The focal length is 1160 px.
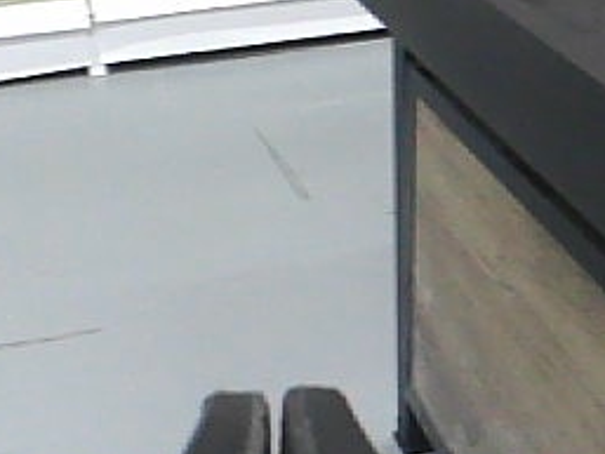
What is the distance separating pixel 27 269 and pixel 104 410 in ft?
1.545

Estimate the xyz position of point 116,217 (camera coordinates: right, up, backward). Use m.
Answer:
(-0.358, 0.017, -2.219)

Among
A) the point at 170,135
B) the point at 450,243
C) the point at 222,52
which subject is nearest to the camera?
the point at 450,243

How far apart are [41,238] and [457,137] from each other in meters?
1.173

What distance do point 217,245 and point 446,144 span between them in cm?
92.9

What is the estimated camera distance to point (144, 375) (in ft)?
5.758

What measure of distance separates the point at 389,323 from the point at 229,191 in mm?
577

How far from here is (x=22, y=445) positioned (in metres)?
1.622

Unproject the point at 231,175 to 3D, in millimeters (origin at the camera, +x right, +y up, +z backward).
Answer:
(-146, 105, -2362)

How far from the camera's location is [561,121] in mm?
795

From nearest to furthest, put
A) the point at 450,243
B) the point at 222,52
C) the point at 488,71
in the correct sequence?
1. the point at 488,71
2. the point at 450,243
3. the point at 222,52

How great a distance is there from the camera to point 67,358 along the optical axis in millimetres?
1803

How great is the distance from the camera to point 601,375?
0.964 meters

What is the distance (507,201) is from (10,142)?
1.700 metres

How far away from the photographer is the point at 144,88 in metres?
2.826

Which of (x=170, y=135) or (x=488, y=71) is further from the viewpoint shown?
(x=170, y=135)

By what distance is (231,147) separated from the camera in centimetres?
249.2

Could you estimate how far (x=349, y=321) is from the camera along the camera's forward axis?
1.857m

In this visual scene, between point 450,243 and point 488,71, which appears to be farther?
point 450,243

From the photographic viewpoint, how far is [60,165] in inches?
96.45

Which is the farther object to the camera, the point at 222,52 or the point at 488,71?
the point at 222,52

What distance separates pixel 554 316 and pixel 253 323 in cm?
88.8

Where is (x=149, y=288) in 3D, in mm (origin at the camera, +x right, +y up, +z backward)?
(-263, -105, -1984)
